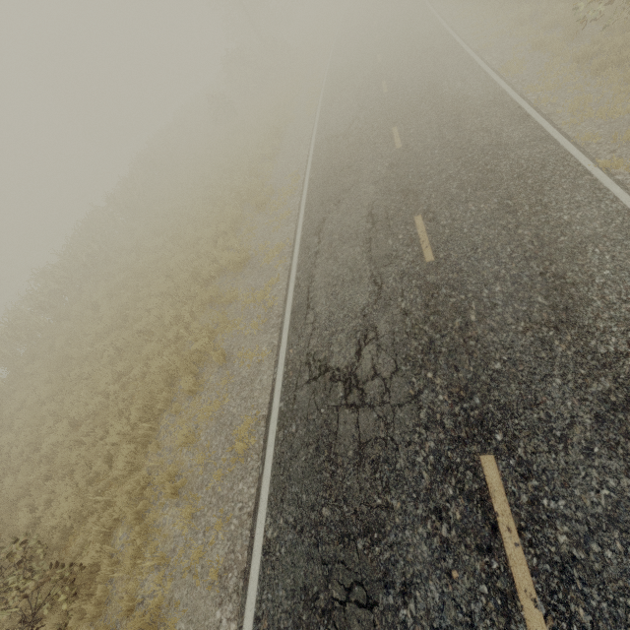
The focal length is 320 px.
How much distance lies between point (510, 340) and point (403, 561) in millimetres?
3635

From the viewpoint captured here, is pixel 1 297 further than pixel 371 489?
Yes

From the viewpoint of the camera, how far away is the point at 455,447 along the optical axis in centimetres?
457

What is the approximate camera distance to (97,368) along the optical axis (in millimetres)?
10461

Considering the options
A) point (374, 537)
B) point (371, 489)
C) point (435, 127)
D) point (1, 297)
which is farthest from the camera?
point (1, 297)

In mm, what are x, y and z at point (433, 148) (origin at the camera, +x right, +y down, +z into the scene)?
(3677, -5173, 9766)

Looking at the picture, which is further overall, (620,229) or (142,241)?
(142,241)

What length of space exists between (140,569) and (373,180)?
11226 millimetres

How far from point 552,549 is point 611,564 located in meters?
0.50

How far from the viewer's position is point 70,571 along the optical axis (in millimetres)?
6488

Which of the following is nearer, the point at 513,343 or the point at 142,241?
the point at 513,343

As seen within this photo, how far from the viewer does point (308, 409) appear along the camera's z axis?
240 inches

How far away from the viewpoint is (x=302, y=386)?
6504 mm

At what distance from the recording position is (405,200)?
28.7 feet

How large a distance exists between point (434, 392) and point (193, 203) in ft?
51.7

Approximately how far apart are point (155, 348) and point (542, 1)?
68.7 ft

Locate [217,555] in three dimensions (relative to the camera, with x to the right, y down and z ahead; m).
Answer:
(-1.65, 4.06, 5.32)

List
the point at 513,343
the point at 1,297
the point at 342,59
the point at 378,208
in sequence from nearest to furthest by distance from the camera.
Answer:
the point at 513,343
the point at 378,208
the point at 342,59
the point at 1,297

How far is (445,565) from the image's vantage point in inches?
152

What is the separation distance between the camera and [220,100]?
24812 mm

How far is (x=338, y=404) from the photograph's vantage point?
19.2ft
